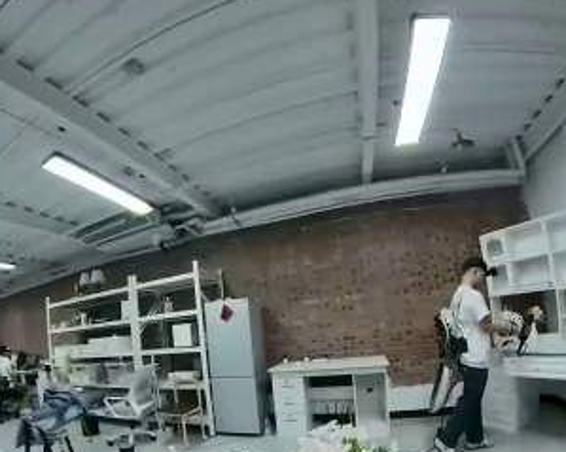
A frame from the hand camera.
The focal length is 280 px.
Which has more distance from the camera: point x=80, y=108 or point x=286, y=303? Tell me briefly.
Farther: point x=286, y=303
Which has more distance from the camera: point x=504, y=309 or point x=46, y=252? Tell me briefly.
Farther: point x=46, y=252
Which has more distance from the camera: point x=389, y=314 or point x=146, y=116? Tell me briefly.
Farther: point x=389, y=314
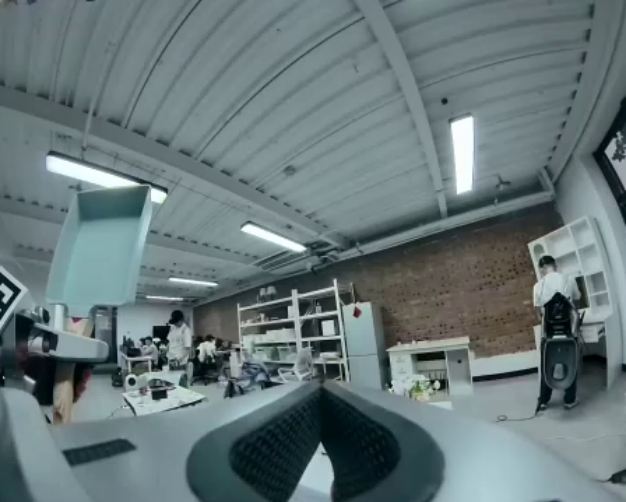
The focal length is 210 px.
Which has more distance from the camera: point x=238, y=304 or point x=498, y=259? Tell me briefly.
Farther: point x=238, y=304
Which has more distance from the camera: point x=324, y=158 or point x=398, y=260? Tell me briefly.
Farther: point x=398, y=260
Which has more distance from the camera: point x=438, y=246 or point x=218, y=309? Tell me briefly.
Farther: point x=218, y=309
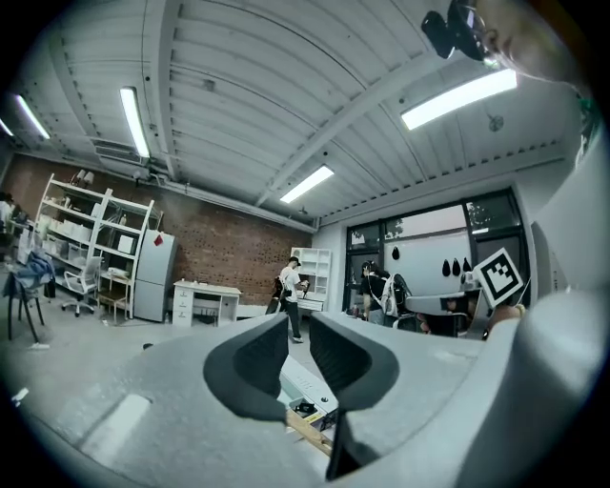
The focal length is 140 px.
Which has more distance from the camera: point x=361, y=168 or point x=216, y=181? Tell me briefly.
Farther: point x=216, y=181
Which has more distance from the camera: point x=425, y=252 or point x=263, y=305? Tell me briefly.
Farther: point x=263, y=305
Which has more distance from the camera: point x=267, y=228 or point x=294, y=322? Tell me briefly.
Farther: point x=267, y=228
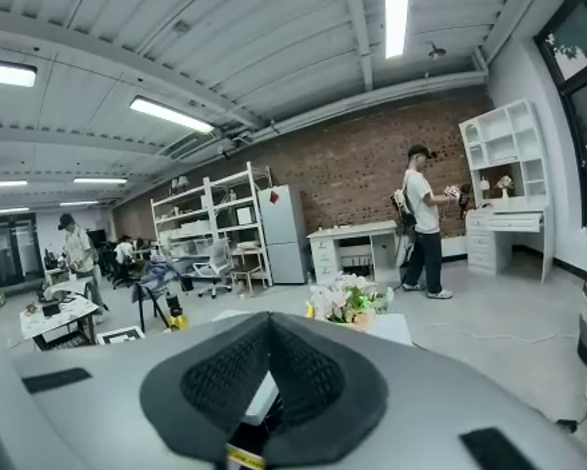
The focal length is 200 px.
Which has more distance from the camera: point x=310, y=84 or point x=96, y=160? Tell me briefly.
Farther: point x=96, y=160
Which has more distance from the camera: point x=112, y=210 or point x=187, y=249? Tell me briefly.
Farther: point x=112, y=210
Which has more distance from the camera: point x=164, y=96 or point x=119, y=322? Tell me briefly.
Farther: point x=119, y=322
